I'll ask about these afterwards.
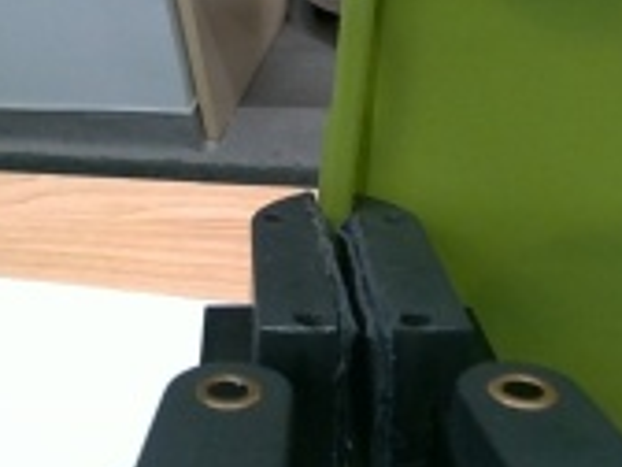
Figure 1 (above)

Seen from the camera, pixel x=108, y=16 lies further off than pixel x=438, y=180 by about 129.6 centimetres.
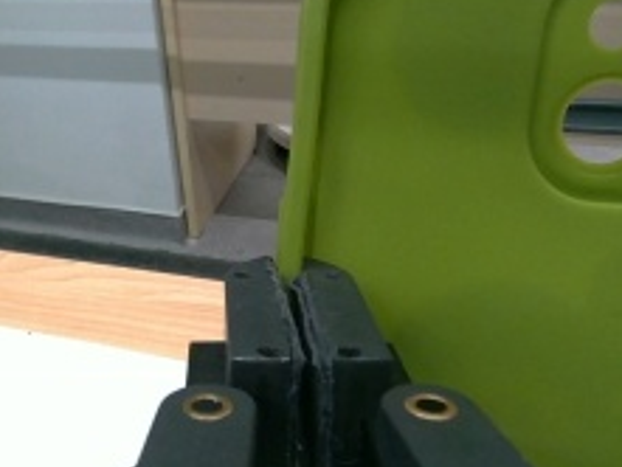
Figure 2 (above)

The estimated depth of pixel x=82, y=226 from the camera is 158.0 centimetres.
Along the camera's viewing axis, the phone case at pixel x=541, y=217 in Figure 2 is 11.7 centimetres out.
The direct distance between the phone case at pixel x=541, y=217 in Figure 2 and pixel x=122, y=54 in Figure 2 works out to 135.0 centimetres.
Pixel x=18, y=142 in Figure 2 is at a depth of 149.3 centimetres.
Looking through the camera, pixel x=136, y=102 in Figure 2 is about 138.1 centimetres away.
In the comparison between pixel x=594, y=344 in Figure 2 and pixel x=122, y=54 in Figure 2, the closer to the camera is pixel x=594, y=344 in Figure 2.
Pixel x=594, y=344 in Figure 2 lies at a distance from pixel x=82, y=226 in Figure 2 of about 160.4 centimetres.
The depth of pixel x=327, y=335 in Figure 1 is 7.6 centimetres.
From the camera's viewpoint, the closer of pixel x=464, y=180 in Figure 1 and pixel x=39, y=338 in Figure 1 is pixel x=464, y=180 in Figure 1.
